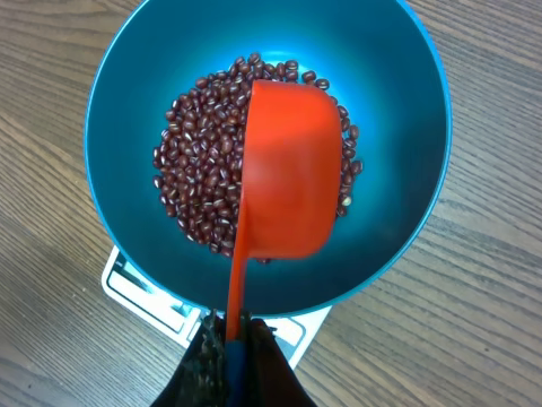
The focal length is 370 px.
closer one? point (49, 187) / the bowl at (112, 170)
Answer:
the bowl at (112, 170)
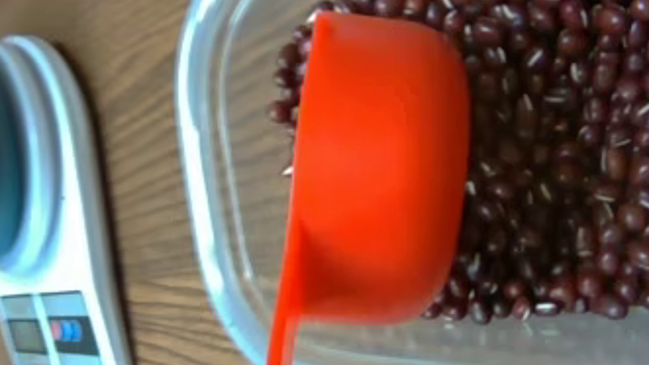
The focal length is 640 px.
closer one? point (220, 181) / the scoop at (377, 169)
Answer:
the scoop at (377, 169)
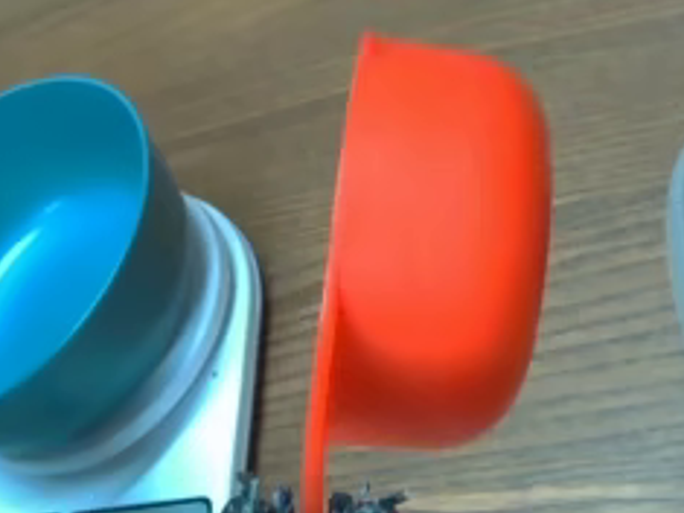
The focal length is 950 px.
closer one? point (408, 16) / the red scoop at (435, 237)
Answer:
the red scoop at (435, 237)
